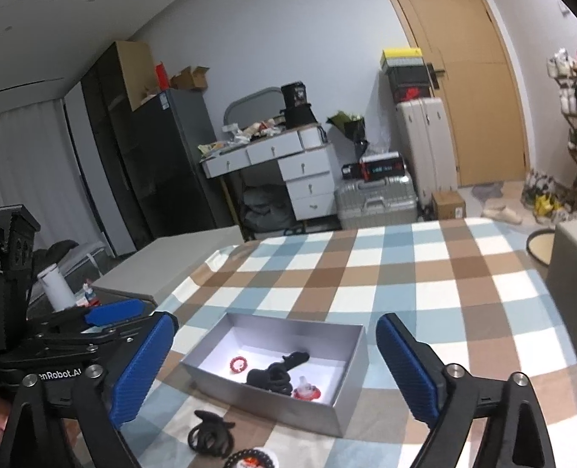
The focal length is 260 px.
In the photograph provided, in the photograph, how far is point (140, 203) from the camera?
2365 millimetres

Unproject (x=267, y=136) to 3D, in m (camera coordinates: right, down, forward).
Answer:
(-0.142, -0.684, 1.747)

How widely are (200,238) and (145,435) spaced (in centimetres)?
61.0

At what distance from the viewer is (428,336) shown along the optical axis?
264 mm

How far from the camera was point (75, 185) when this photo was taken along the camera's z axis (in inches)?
97.89

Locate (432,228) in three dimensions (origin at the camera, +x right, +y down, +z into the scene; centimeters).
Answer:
(30.7, -1.4, 50.2)

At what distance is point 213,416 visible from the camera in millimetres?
205

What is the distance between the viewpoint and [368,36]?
1.55 meters

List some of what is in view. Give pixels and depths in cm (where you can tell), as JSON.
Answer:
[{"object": "red ring", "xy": [238, 364]}, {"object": "grey open box", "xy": [200, 347], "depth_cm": 27.9}]

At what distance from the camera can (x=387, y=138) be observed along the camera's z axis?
61.57 inches

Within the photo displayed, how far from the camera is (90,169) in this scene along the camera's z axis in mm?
2374

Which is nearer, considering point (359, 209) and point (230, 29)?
point (359, 209)

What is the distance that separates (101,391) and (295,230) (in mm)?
1895

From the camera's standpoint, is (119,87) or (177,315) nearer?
(177,315)

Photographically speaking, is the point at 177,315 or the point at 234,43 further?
the point at 234,43

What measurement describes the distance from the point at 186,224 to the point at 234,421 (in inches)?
85.30

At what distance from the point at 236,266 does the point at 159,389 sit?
1.174ft

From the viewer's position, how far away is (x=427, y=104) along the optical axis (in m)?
1.26
